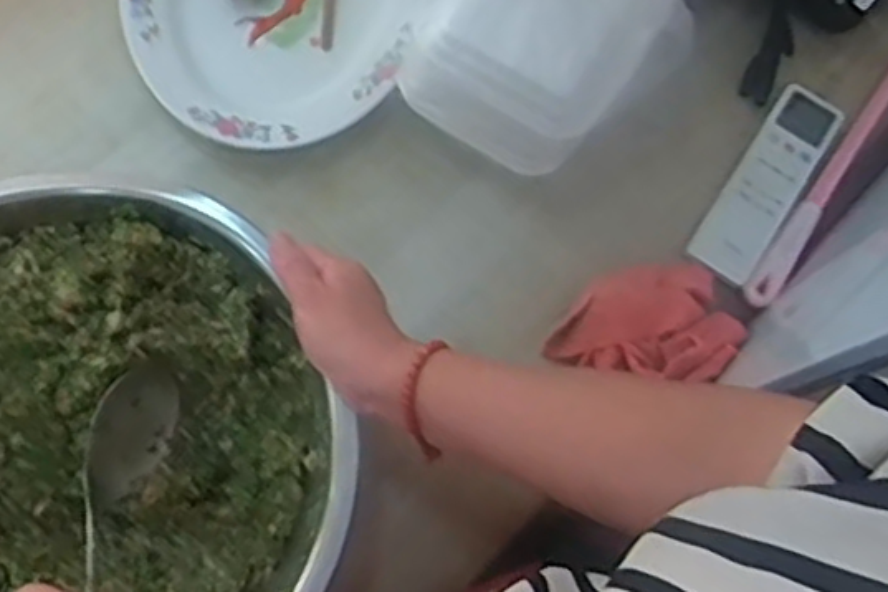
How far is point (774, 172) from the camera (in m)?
0.767
